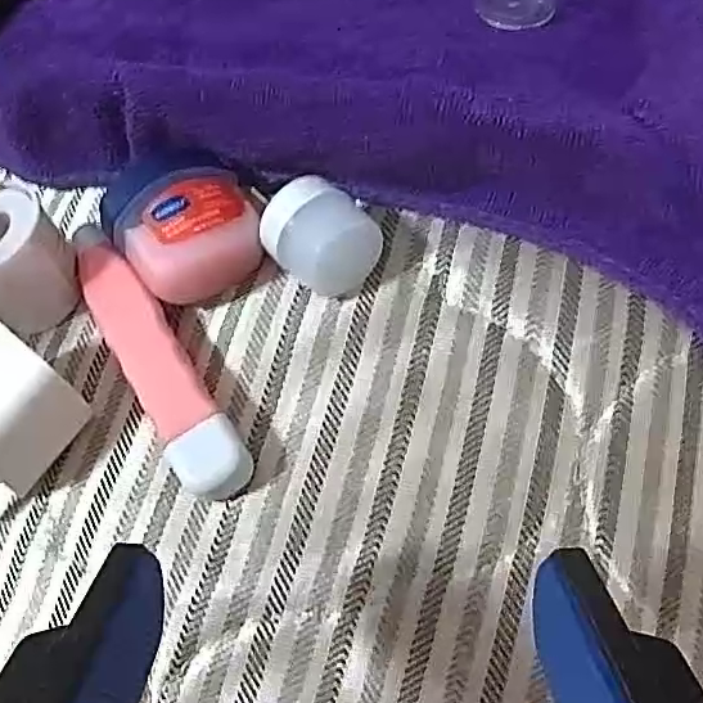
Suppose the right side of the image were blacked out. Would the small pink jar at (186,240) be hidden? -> no
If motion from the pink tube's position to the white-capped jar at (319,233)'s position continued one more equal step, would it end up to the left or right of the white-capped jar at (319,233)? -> right
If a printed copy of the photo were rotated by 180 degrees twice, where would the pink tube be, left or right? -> left
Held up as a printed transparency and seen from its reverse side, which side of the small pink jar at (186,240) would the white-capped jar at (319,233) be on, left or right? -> left
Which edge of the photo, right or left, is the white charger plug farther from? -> right
